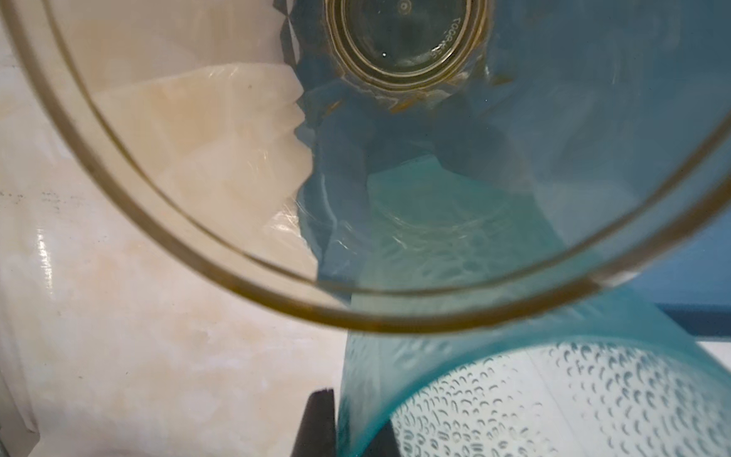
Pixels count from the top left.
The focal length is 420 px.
(1) Let me know the depth of the surface at column 189, row 334. Use centimeters.
Solution: The surface at column 189, row 334 sits about 23.1 cm away.
(2) how far between the surface at column 384, row 4 and the surface at column 116, row 216
Use centimeters.
Solution: 16.1 cm
(3) State how much farther from the camera the surface at column 116, row 216 is than the surface at column 384, row 4. Use centimeters.
Solution: The surface at column 116, row 216 is farther by 4.8 cm.
(4) Work out how far the surface at column 336, row 373 is from the camera's viewpoint. Use centimeters.
Solution: It's roughly 23.4 cm from the lens.
(5) How far back from the lens is the surface at column 223, row 324, in centimeters?
Solution: 22.7 cm or so.
(6) Where along the depth axis is the surface at column 121, row 381, counting from the camera, in centimeters?
Solution: Its depth is about 24.6 cm.
(7) Say the depth of the surface at column 169, row 314. Use centimeters.
Solution: The depth is 22.7 cm.
